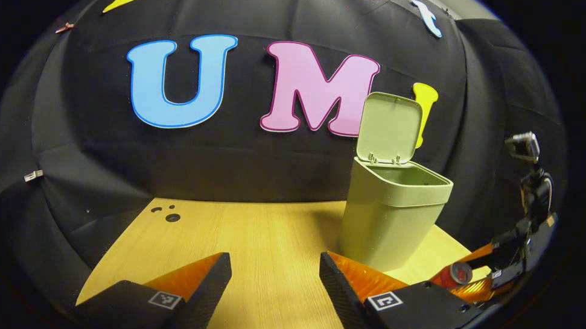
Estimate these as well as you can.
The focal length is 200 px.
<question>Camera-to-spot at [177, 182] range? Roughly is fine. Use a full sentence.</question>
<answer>Along the camera's viewing axis, the spot at [177, 182] is 0.57 m out.</answer>
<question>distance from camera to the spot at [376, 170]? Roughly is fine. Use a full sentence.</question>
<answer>Relative to the camera, the spot at [376, 170] sits at a depth of 0.49 m.</answer>
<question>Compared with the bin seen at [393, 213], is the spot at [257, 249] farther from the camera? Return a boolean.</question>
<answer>true</answer>
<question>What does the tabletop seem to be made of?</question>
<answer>It seems to be made of light wood or a wood-look laminate.</answer>
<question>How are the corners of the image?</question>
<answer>Dark and vignetted</answer>
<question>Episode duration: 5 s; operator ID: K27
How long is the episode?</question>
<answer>5 s</answer>
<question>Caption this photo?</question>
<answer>Gripper facing an open bin on a table</answer>
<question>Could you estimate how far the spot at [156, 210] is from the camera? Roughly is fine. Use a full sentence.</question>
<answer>The distance between the lens and the spot at [156, 210] is 0.55 m.</answer>
